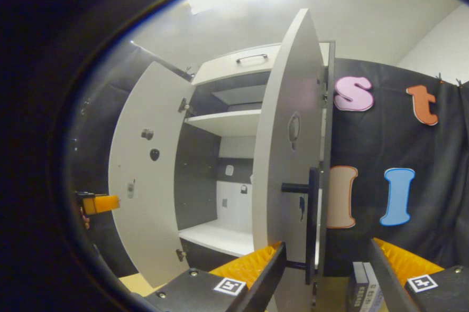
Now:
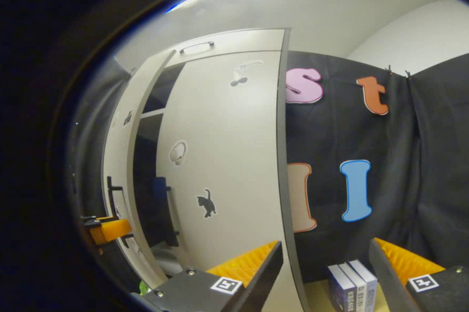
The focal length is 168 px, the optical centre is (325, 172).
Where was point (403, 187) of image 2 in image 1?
[443, 199]
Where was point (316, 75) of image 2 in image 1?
[367, 84]
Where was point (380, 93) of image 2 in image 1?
[430, 103]
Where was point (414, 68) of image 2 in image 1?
[465, 77]
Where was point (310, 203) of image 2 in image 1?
[352, 203]
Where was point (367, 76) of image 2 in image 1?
[417, 85]
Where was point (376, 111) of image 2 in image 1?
[425, 121]
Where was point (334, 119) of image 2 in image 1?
[383, 127]
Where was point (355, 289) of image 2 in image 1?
[367, 285]
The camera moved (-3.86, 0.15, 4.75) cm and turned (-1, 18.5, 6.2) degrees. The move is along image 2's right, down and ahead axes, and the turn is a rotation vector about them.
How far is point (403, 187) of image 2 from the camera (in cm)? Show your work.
Match in image 1: (443, 199)
Lens distortion: too large to triangulate
Depth: about 76.2 cm
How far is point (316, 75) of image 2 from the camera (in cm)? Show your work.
Match in image 1: (367, 84)
Lens distortion: too large to triangulate
Depth: about 66.9 cm
